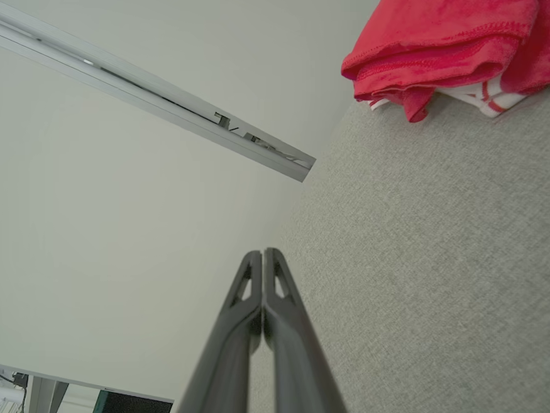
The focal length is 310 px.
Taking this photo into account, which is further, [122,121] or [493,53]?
[122,121]

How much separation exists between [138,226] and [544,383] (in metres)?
0.687

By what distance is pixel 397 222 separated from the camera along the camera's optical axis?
22.0cm

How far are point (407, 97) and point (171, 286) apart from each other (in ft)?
2.315

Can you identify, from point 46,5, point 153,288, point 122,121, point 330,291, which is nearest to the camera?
point 330,291

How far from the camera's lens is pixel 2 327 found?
74.2 centimetres

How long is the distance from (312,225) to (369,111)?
0.134 m

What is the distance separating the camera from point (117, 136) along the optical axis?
0.572 m

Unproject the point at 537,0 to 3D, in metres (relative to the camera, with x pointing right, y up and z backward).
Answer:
(0.127, 0.100, -0.147)

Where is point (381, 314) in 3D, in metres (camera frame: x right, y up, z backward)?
(0.069, -0.070, -0.202)

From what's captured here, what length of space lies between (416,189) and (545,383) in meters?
0.128

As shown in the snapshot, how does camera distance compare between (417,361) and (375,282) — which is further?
(375,282)

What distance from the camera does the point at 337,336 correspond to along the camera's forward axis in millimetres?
231

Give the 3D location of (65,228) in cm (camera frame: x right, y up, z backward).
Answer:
(-46.1, -5.0, -64.4)

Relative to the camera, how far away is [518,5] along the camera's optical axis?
0.469ft

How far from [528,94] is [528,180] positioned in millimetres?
50

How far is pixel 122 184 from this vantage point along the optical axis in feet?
2.030

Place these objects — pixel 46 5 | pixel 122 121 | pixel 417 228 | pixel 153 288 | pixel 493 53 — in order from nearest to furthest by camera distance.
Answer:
pixel 493 53 → pixel 417 228 → pixel 46 5 → pixel 122 121 → pixel 153 288

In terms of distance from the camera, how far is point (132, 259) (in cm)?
70.7

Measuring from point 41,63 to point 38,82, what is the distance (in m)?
0.036

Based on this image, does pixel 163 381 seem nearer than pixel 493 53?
No

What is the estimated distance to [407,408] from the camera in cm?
16.4

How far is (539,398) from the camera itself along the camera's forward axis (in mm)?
118
